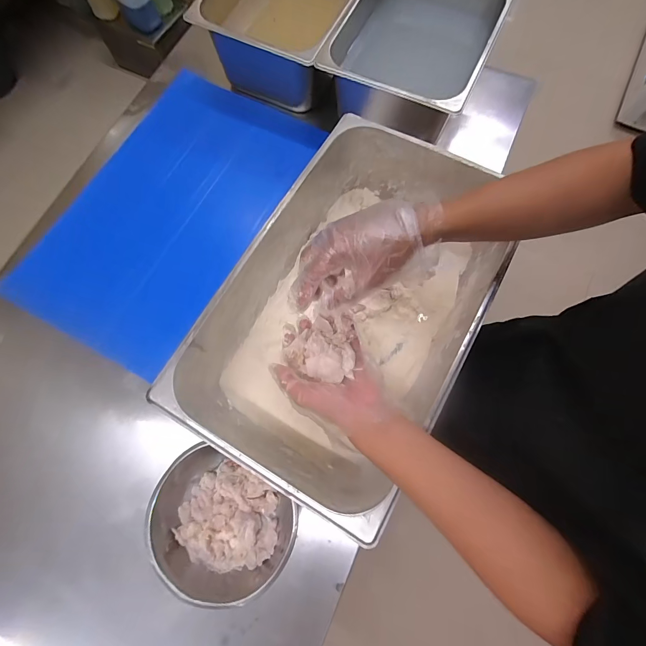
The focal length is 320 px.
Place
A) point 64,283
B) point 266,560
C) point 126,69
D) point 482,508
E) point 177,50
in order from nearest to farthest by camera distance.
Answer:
point 482,508
point 266,560
point 64,283
point 177,50
point 126,69

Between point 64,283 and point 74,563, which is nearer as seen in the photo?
point 74,563

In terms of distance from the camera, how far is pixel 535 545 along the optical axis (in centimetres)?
27.0

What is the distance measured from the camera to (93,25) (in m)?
1.872

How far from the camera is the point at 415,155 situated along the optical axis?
527 mm

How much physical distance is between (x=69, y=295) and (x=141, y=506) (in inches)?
17.07

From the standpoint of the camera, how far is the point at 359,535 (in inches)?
14.03

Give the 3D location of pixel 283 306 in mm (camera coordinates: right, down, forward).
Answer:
(-70, -29, 577)

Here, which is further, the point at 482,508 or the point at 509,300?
the point at 509,300

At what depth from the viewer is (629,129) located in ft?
5.650

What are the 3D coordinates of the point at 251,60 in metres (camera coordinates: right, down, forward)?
(-0.132, -0.485, 0.600)

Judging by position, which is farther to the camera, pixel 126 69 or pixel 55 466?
pixel 126 69

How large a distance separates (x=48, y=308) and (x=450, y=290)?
2.488ft

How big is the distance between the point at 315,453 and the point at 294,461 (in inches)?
1.91

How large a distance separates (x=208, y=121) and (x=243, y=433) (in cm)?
63.6

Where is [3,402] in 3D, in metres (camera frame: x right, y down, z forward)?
(-0.693, 0.172, 0.704)

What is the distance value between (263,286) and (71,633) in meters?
0.582

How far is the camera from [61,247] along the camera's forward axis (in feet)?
2.115

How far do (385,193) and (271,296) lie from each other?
292mm

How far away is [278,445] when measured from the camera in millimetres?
492

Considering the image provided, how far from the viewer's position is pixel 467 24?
0.661 m

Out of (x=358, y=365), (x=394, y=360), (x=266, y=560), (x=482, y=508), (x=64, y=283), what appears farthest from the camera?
(x=64, y=283)

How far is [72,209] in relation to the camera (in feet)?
2.148
